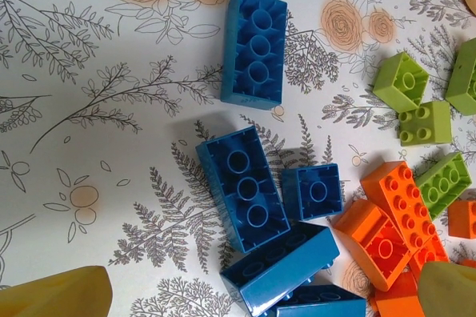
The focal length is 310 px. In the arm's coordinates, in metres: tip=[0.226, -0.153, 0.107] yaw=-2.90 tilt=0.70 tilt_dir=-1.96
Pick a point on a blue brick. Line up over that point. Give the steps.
Blue brick: pixel (234, 161)
Going straight down, the gripper lands at: (190, 239)
Gap right in the picture ≈ 0.021 m
Gap up in the picture ≈ 0.044 m
Picture right, in the arm's axes = (cos(yaw), sin(yaw)) = (cos(-2.90), sin(-2.90)) = (-0.971, -0.239)
Picture up, in the arm's axes = (-sin(yaw), cos(yaw)) = (0.239, -0.971)
Move = gap right × picture right + gap up × picture up = 0.021 × (-0.971, -0.239) + 0.044 × (0.239, -0.971) = (-0.010, -0.048) m
Goal = tip + move = (0.226, -0.153) + (-0.010, -0.048) = (0.216, -0.201) m
Length of the move = √((-0.010)² + (-0.048)²) = 0.049 m
Lined up before the move (within 0.02 m)? 0.049 ≥ 0.02, so no
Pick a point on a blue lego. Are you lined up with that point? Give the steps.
Blue lego: pixel (257, 15)
Going straight down, the gripper lands at: (190, 239)
Gap right in the picture ≈ 0.033 m
Gap up in the picture ≈ 0.131 m
Picture right, in the arm's axes = (cos(yaw), sin(yaw)) = (cos(-2.90), sin(-2.90)) = (-0.971, -0.239)
Picture up, in the arm's axes = (-sin(yaw), cos(yaw)) = (0.239, -0.971)
Move = gap right × picture right + gap up × picture up = 0.033 × (-0.971, -0.239) + 0.131 × (0.239, -0.971) = (-0.001, -0.135) m
Goal = tip + move = (0.226, -0.153) + (-0.001, -0.135) = (0.225, -0.288) m
Length of the move = √((-0.001)² + (-0.135)²) = 0.135 m
Lined up (within 0.02 m)? 0.135 ≥ 0.02, so no
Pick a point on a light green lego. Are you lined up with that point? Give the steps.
Light green lego: pixel (475, 69)
Going straight down, the gripper lands at: (190, 239)
Gap right in the picture ≈ 0.247 m
Gap up in the picture ≈ 0.134 m
Picture right, in the arm's axes = (cos(yaw), sin(yaw)) = (cos(-2.90), sin(-2.90)) = (-0.971, -0.239)
Picture up, in the arm's axes = (-sin(yaw), cos(yaw)) = (0.239, -0.971)
Move = gap right × picture right + gap up × picture up = 0.247 × (-0.971, -0.239) + 0.134 × (0.239, -0.971) = (-0.208, -0.189) m
Goal = tip + move = (0.226, -0.153) + (-0.208, -0.189) = (0.018, -0.342) m
Length of the move = √((-0.208)² + (-0.189)²) = 0.281 m
Lined up (within 0.02 m)? 0.281 ≥ 0.02, so no
